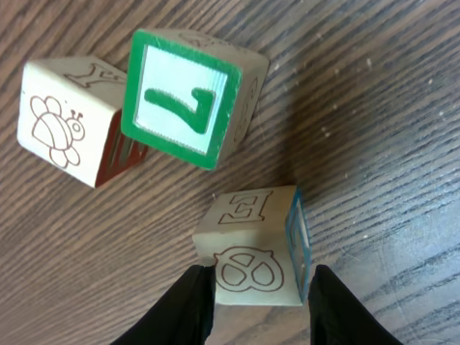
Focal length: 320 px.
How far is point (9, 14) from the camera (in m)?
0.118
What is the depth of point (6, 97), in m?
0.134
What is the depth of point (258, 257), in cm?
9.4
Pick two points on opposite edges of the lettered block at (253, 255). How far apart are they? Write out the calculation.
True size ≈ 3.9 cm
Endpoints: (246, 192), (259, 305)
Size in the image = sqrt((259 - 246)^2 + (305 - 192)^2) = 114 px
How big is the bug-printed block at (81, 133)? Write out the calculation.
True size ≈ 4.1 cm
Endpoints: (78, 58), (83, 182)
Size in the image = sqrt((83 - 78)^2 + (182 - 58)^2) = 124 px
